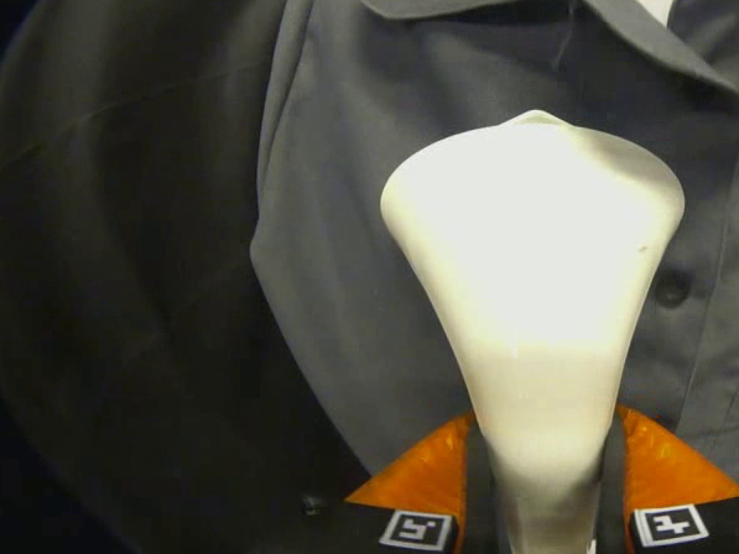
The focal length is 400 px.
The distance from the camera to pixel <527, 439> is 108 mm.
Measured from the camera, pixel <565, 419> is 103 mm away.
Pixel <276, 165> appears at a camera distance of 222 mm.
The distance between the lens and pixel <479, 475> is 102 mm.
